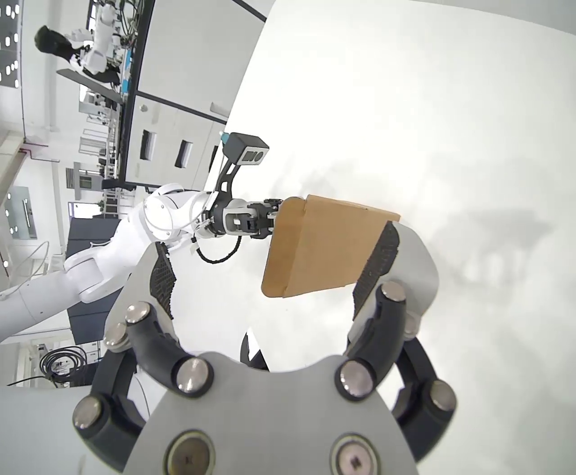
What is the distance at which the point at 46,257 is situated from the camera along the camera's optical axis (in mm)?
4743

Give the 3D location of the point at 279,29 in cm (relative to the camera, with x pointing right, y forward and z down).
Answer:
(-0.7, 43.7, -42.3)

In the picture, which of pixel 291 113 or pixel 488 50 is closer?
pixel 488 50

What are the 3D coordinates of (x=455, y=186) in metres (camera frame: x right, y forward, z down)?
(0.176, 0.210, -0.043)

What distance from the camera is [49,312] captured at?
404mm

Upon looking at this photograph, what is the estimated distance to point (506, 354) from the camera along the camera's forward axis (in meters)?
0.173

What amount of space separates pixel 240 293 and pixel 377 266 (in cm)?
46.2

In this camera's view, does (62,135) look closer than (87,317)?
No

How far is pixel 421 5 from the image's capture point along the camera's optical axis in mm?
230

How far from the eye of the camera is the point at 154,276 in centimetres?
9.5

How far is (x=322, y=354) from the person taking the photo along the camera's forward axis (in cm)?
33.1

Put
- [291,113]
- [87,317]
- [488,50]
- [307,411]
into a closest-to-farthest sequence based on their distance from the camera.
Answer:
[307,411], [488,50], [291,113], [87,317]

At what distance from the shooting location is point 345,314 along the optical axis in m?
0.304

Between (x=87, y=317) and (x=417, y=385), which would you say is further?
(x=87, y=317)

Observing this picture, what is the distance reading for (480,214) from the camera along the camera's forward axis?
0.194m

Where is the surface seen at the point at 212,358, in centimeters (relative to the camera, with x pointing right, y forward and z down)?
(-2.1, 6.2, 3.8)

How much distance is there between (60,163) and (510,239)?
6.999 m

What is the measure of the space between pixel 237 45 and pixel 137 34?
0.282 metres

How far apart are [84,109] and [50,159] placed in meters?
1.372

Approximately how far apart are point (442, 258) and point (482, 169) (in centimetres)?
9.4

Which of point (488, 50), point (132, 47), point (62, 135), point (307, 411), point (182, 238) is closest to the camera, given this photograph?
point (307, 411)

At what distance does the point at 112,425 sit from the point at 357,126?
35.0 centimetres

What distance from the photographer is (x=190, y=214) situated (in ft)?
1.079
